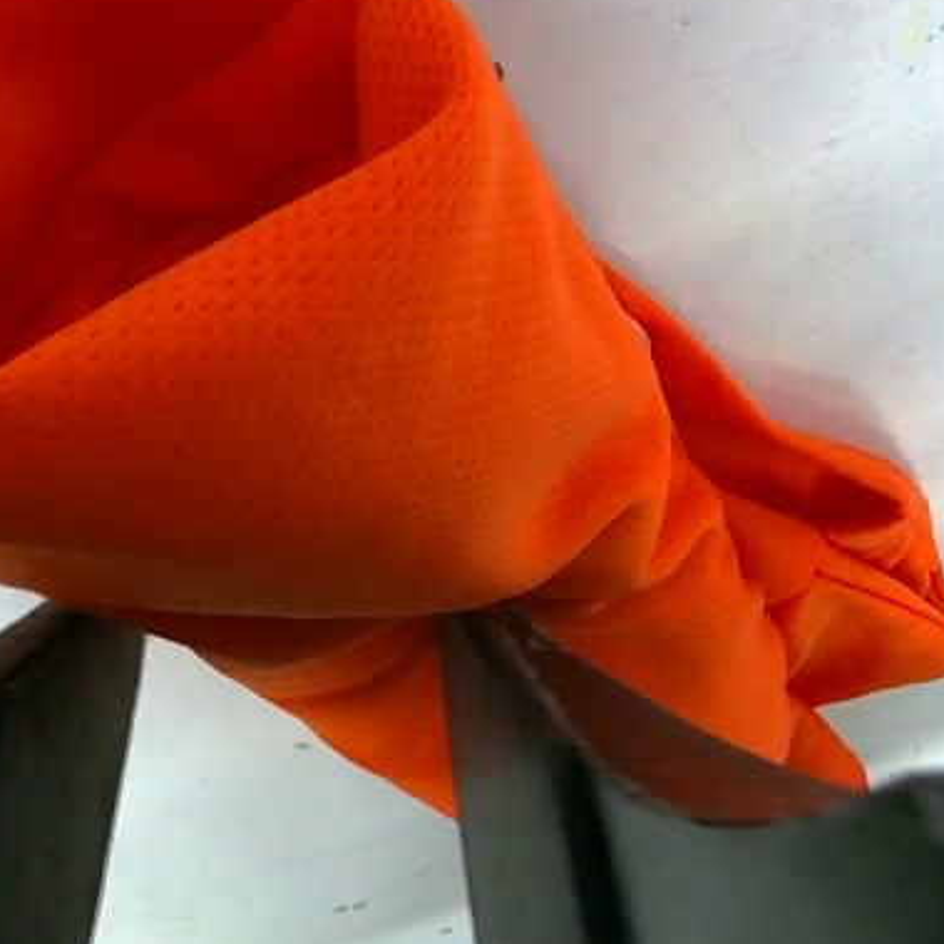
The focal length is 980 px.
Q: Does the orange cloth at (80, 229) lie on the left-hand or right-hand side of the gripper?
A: Left
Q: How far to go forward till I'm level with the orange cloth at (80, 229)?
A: Approx. 0.006 m
